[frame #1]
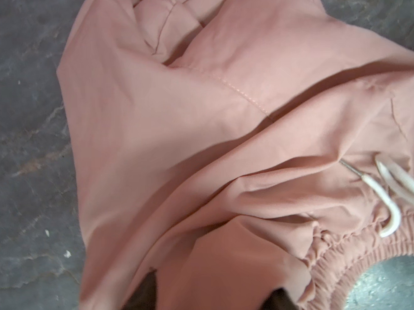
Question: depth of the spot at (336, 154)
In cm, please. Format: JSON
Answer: {"value_cm": 13.3}

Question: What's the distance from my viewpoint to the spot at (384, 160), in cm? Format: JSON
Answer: {"value_cm": 14.1}

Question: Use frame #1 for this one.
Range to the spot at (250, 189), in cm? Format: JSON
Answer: {"value_cm": 13.8}

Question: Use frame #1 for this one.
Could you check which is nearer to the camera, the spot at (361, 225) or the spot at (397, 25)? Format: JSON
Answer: {"value": "spot at (361, 225)"}

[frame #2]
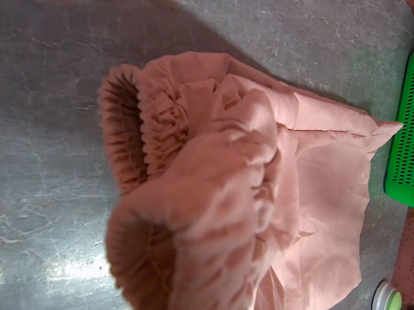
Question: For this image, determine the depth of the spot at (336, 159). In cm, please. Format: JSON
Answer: {"value_cm": 33.7}

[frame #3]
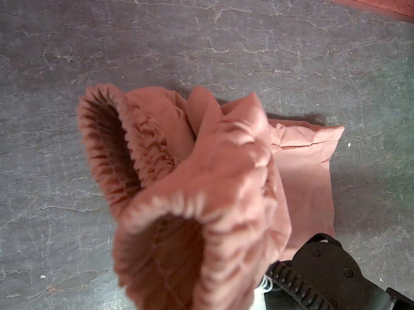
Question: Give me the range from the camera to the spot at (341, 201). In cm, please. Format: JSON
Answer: {"value_cm": 39.0}

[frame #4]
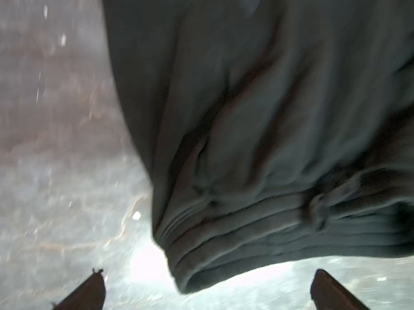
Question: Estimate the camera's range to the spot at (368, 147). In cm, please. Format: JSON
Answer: {"value_cm": 24.6}

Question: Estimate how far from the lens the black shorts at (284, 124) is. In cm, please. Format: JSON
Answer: {"value_cm": 20.7}

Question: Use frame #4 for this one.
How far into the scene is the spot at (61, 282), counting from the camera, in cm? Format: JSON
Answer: {"value_cm": 21.0}

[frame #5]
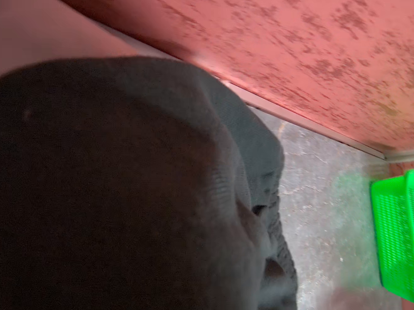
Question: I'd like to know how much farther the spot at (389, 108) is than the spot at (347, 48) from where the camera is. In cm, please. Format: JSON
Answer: {"value_cm": 15.9}

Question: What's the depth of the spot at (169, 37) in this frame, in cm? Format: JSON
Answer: {"value_cm": 27.9}

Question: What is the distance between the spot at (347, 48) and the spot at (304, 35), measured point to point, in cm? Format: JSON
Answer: {"value_cm": 6.6}

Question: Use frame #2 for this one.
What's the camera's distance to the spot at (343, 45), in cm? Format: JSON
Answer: {"value_cm": 33.7}

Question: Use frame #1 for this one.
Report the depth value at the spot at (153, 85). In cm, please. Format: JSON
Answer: {"value_cm": 15.0}

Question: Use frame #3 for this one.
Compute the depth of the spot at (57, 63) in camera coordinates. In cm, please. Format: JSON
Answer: {"value_cm": 31.1}

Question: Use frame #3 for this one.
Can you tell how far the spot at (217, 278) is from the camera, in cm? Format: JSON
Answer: {"value_cm": 6.8}

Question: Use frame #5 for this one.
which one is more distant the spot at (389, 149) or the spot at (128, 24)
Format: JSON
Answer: {"value": "spot at (389, 149)"}

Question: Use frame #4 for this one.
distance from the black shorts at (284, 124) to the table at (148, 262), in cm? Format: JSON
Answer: {"value_cm": 19.7}

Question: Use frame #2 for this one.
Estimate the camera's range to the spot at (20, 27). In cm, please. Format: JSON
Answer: {"value_cm": 14.5}

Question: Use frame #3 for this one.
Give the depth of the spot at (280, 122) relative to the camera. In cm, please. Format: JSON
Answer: {"value_cm": 37.1}

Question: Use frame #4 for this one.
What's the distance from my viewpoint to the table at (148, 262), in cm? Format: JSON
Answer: {"value_cm": 22.5}

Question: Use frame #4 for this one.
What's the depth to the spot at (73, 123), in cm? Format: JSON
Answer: {"value_cm": 21.6}

